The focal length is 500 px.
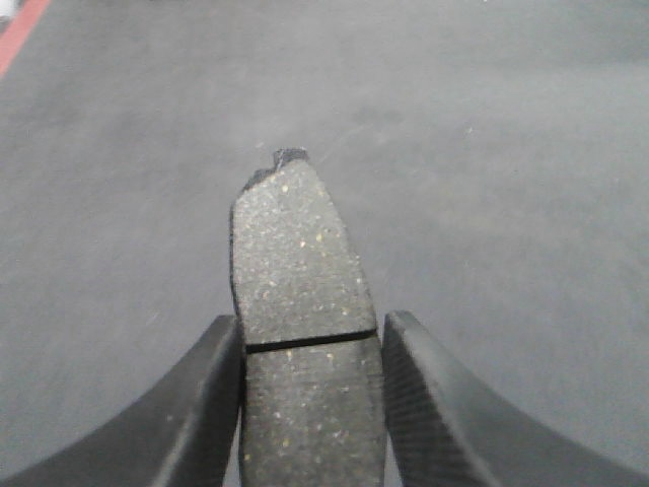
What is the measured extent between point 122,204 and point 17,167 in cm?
14.2

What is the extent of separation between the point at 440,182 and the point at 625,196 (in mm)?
205

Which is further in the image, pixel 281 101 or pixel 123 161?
pixel 281 101

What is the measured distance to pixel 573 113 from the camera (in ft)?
2.227

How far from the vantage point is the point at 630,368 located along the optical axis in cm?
42.0

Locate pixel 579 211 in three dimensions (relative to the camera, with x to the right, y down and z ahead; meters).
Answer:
(0.289, -0.010, 0.547)

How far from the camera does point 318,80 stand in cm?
72.1

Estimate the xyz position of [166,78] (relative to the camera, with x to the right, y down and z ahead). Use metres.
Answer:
(-0.207, -0.202, 0.713)

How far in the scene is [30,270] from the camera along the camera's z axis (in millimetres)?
473

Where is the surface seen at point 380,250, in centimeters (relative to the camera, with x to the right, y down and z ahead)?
(6.8, 2.9, 50.2)

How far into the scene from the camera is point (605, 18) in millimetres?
883

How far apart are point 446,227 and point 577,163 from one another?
0.679 feet

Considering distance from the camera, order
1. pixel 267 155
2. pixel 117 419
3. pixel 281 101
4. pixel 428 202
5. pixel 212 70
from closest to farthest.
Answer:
pixel 117 419
pixel 428 202
pixel 267 155
pixel 281 101
pixel 212 70

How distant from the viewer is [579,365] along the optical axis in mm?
422

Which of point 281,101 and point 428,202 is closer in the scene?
point 428,202

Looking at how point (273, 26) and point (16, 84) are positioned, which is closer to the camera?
point (16, 84)

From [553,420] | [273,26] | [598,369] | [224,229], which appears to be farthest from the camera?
[273,26]

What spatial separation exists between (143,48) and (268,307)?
2.465ft

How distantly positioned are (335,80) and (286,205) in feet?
2.034

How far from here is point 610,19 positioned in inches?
34.78

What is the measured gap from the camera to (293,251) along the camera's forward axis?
12.9 centimetres

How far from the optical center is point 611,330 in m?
0.445

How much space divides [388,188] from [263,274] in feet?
1.491
